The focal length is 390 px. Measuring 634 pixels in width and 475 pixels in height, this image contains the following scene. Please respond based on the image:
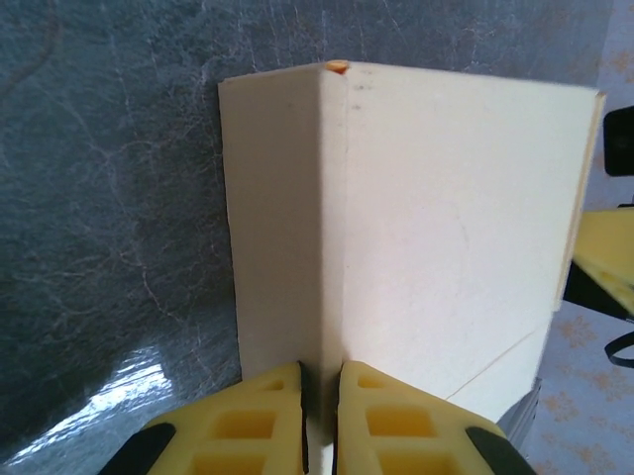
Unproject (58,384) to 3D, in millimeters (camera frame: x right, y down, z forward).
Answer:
(-54, 31, 82)

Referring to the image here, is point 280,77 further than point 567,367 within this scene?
No

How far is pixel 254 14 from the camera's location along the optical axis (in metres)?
0.10

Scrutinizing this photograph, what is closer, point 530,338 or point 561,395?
point 530,338

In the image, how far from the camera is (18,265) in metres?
0.07

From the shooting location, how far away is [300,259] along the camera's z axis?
86 millimetres

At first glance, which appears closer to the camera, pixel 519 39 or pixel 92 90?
pixel 92 90

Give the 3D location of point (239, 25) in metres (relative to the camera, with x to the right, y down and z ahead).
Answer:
(-0.018, -0.054, 0.098)

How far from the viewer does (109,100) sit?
7.9 cm

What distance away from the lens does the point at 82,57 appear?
2.90 inches

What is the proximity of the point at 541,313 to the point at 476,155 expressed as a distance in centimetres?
11.5

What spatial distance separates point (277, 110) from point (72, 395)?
7.6 cm

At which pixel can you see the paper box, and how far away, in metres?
(436, 228), 0.109 metres

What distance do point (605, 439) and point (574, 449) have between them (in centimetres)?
5.5

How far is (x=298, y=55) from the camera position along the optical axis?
115 mm

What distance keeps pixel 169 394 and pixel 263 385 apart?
0.04m

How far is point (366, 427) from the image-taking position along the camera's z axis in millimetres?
62

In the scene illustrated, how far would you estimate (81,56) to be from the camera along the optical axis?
0.241 feet
